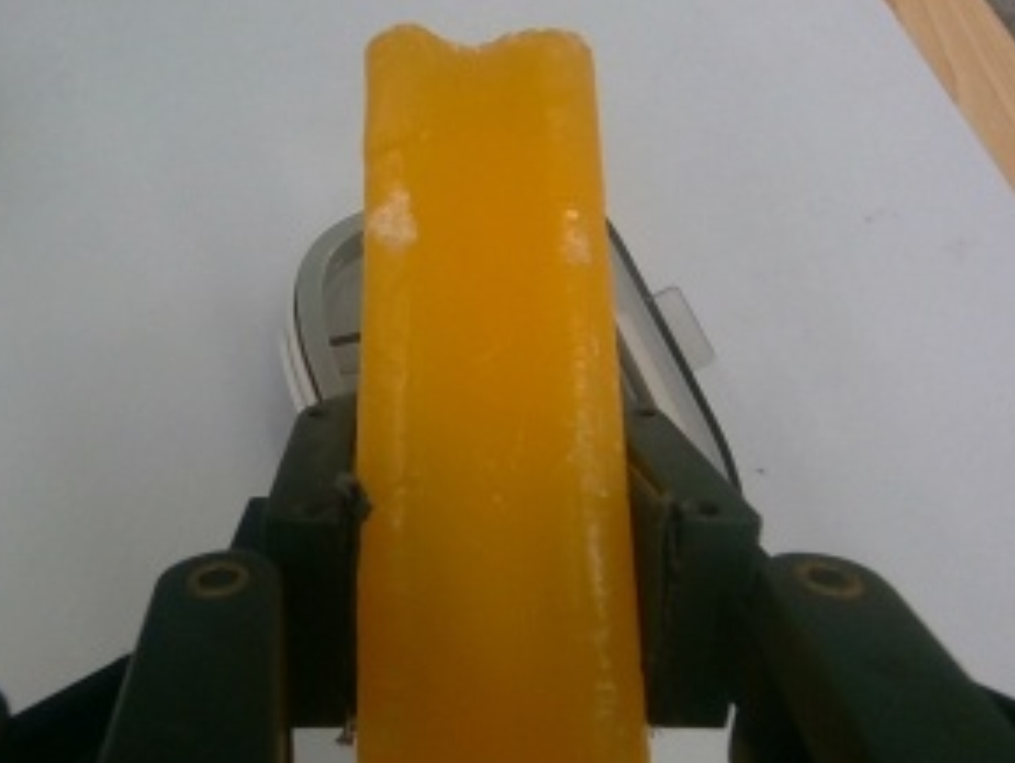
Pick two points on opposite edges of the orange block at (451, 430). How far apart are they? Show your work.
True size ≈ 2.9 cm
Edges: (358, 430), (621, 430)
Size in pixels = 621 - 358 = 263 px
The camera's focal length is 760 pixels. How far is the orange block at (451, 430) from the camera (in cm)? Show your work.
Depth = focal length * true size / size in pixels = 760 * 2.9 / 263 = 8.4 cm
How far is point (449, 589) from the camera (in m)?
0.079
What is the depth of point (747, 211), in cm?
25.1
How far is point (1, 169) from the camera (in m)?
0.248
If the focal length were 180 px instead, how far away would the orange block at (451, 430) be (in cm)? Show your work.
Depth = focal length * true size / size in pixels = 180 * 2.9 / 263 = 2.0 cm
